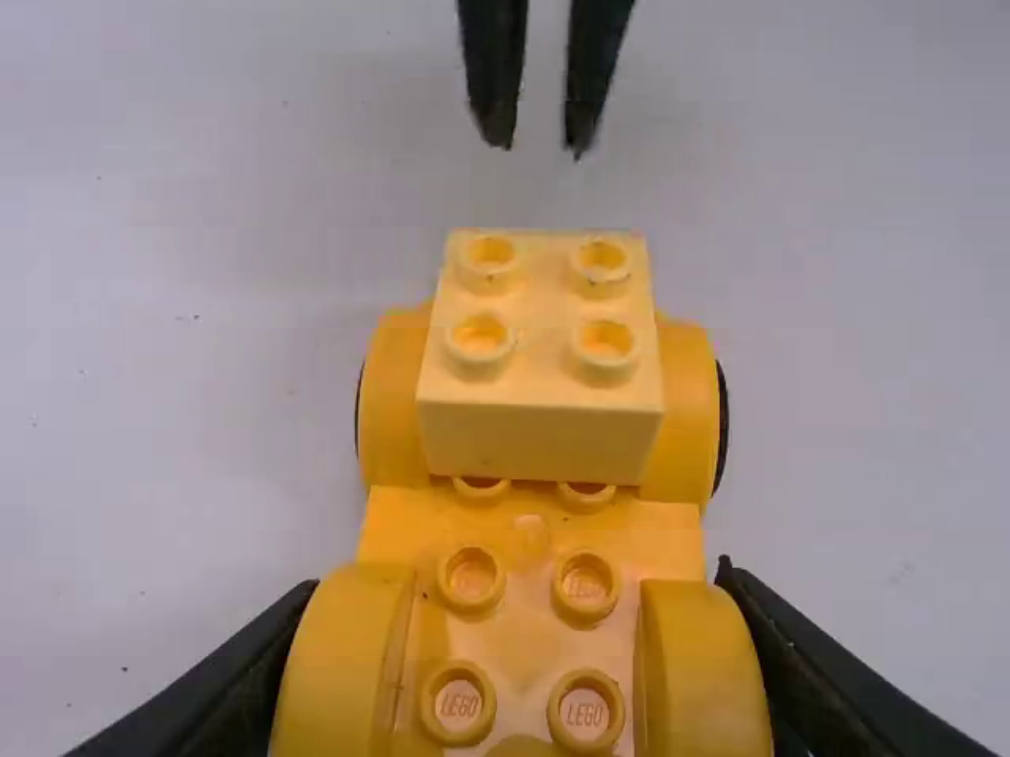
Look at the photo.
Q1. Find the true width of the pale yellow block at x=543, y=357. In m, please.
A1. Maybe 0.032m.

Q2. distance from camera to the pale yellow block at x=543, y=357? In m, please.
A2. Maybe 0.084m.

